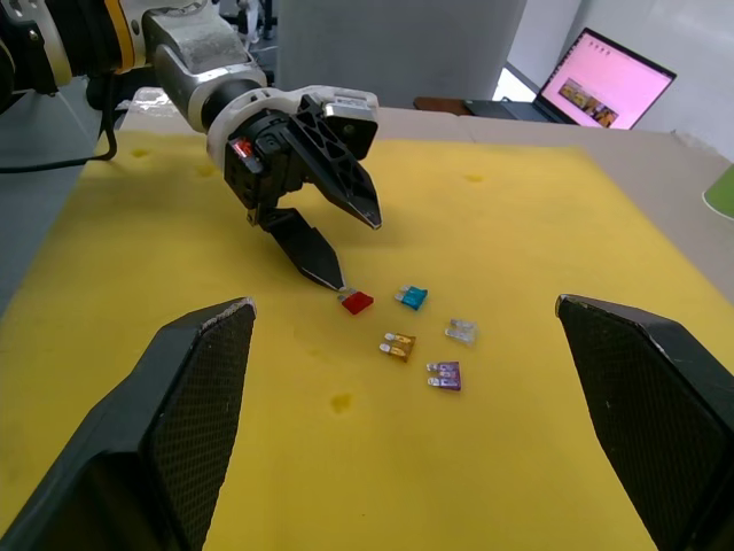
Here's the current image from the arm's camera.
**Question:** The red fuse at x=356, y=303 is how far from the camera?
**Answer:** 0.290 m.

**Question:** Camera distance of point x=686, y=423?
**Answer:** 0.063 m.

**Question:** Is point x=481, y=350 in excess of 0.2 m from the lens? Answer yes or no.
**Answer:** Yes.

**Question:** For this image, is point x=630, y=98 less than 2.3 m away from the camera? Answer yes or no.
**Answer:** Yes.

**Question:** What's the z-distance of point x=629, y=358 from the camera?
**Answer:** 0.076 m.

